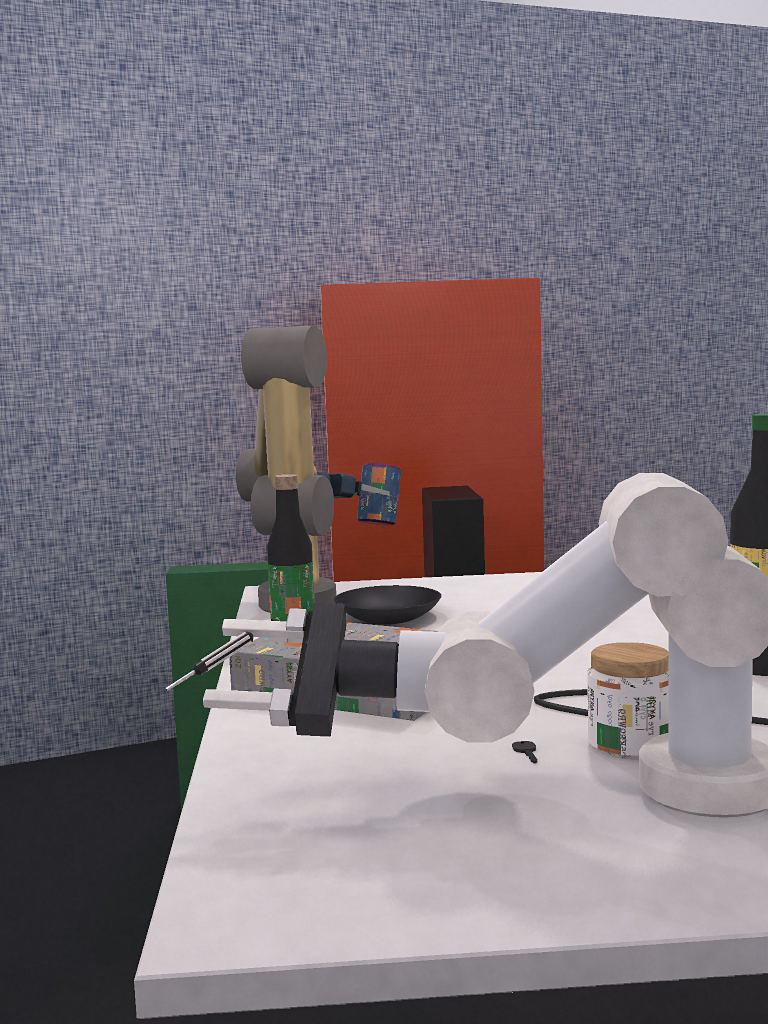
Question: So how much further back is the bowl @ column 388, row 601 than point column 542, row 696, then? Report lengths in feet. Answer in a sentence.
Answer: It's 1.5 feet farther away.

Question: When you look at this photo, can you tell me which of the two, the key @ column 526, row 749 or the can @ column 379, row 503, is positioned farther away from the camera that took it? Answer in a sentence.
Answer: My answer is the can.

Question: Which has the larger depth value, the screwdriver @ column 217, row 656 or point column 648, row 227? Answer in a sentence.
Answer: My answer is point column 648, row 227.

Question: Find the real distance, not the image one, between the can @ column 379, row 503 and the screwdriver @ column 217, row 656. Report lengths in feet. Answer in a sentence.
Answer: They're about 3.5 feet apart.

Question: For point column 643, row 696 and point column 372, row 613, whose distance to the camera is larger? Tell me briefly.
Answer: Probably point column 372, row 613.

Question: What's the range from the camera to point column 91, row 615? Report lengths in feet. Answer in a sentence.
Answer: It's roughly 11.8 feet from the lens.

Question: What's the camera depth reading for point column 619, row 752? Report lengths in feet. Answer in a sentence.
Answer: That's 3.4 feet.

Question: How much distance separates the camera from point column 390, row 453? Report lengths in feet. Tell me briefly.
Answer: 11.5 feet from the camera.

